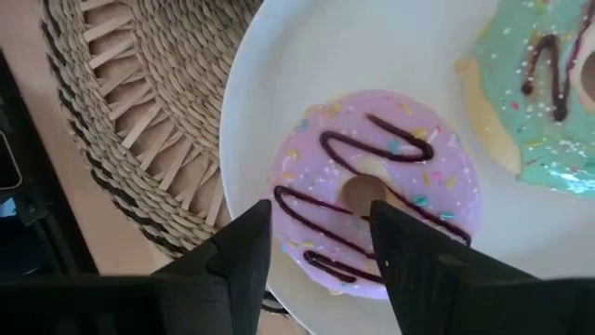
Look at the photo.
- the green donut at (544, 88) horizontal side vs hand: Right.
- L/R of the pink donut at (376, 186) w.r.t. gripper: Right.
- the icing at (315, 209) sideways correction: Left 0.3cm.
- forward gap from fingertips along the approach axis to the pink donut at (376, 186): 0.7cm.
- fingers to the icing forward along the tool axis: 0.8cm.
